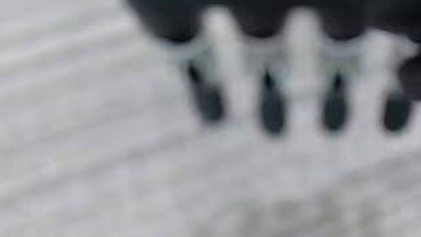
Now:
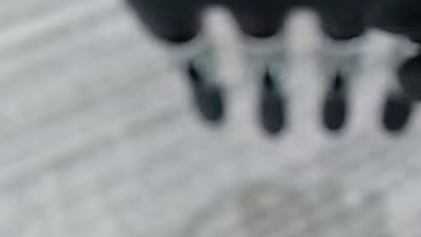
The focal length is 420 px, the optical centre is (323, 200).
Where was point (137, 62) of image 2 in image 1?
hidden
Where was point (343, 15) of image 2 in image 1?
on the gripper
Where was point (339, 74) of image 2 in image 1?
on the gripper
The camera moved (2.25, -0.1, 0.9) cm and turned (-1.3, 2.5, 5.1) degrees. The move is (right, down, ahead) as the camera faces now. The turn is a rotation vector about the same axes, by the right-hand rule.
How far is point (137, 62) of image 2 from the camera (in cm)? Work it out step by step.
In image 1: hidden, so can't triangulate
Depth by eye ≈ 27.0 cm
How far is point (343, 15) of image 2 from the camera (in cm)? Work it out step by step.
In image 1: it moves with the camera, so can't triangulate
Depth by eye ≈ 11.1 cm
